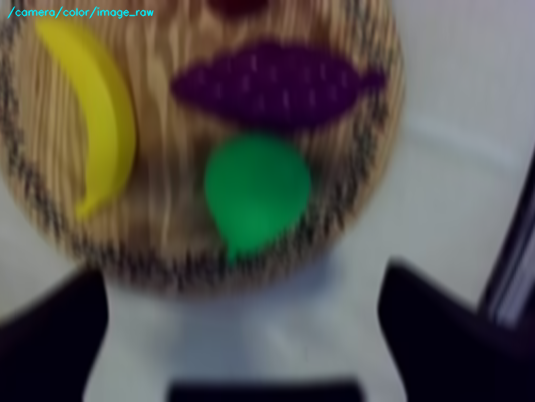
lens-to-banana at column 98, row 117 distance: 26.0cm
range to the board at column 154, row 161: 30.9cm
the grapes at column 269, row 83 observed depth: 23.8cm
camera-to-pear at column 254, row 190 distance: 25.6cm
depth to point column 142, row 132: 30.3cm
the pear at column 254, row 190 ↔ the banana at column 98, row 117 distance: 11.8cm
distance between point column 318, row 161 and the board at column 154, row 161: 12.5cm
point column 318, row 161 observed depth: 30.5cm
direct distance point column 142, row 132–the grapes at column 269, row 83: 11.7cm
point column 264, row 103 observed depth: 24.5cm
